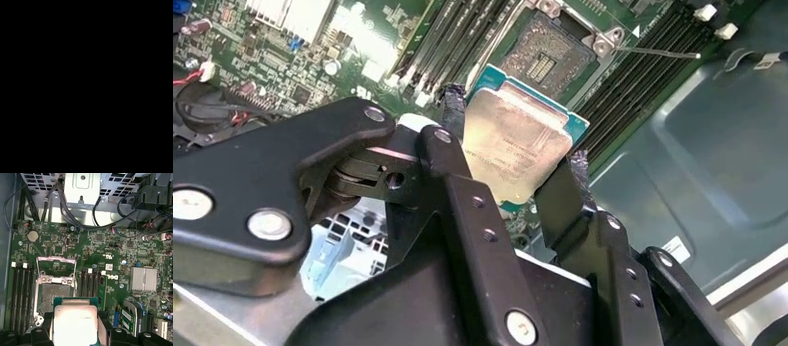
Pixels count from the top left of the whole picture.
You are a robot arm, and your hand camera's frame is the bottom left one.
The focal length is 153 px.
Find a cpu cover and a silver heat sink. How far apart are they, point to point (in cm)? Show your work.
Cpu cover: at (56, 259), depth: about 28.4 cm
Silver heat sink: at (144, 278), depth: about 27.3 cm
Offset in the image plane: about 16.2 cm
Depth offset = 28.4 - 27.3 = 1.1 cm
Total distance = sqrt(offset in the image plane^2 + depth offset^2) = sqrt(16.2^2 + 1.1^2) = 16.2 cm
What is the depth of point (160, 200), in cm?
21.1
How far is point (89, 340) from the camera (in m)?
0.15
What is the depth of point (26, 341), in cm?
10.0
